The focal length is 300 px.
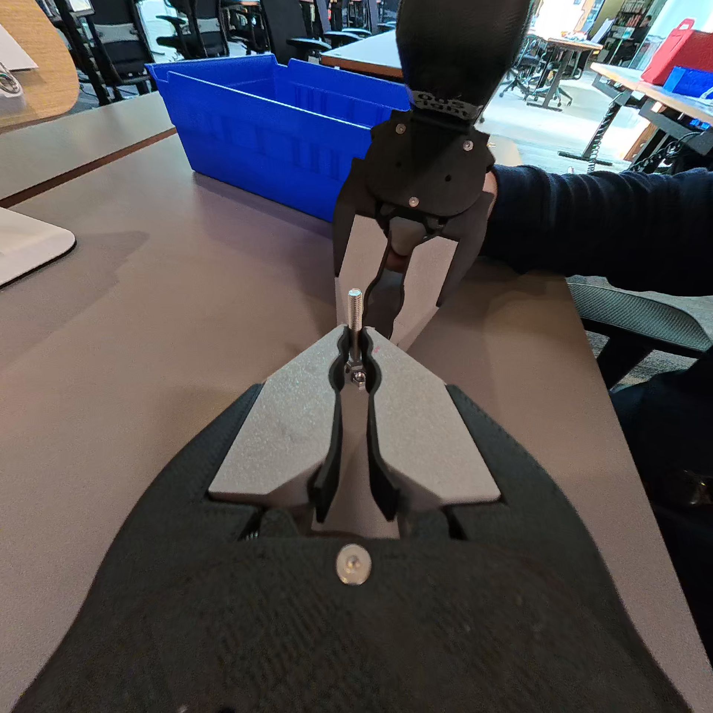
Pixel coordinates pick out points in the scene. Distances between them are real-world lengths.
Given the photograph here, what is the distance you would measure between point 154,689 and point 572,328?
1.089 ft

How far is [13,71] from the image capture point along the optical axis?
0.195 m

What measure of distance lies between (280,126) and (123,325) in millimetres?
237

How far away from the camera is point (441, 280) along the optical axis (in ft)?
0.608

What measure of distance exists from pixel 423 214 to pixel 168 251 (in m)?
0.245

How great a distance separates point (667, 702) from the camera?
4.0cm

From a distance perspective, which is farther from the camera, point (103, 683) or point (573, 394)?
point (573, 394)

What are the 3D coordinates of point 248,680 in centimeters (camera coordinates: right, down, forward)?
(-1.4, 4.2, 3.9)

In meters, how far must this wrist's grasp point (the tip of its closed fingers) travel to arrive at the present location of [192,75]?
0.433

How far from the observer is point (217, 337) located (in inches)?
8.90

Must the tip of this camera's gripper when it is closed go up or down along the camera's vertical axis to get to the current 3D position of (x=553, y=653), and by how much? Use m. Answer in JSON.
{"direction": "down", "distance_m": 0.056}

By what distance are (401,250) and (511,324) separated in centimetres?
12.8

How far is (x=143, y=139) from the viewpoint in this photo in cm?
45.4

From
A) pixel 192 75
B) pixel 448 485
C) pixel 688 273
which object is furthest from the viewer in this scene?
pixel 192 75

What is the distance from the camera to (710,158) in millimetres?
1523

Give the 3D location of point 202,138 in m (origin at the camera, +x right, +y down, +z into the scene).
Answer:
(-0.181, -0.257, 0.353)

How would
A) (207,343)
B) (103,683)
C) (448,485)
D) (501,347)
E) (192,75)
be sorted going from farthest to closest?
1. (192,75)
2. (501,347)
3. (207,343)
4. (448,485)
5. (103,683)

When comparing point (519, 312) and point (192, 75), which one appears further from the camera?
point (192, 75)

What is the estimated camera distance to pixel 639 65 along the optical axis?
388.9cm

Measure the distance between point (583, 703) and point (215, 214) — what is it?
0.409 metres

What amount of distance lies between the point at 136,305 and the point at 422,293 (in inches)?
8.75

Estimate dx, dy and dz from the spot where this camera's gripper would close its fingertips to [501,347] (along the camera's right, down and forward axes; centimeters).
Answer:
(12.1, 0.8, 9.7)

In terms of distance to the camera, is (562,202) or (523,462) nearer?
(523,462)

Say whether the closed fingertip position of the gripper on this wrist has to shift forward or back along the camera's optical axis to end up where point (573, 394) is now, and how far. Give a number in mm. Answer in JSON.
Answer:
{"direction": "forward", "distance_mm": 74}

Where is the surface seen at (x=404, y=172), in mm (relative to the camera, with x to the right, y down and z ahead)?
(29, -108, 177)

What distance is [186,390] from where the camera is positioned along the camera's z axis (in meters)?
0.196

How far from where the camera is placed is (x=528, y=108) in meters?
4.452
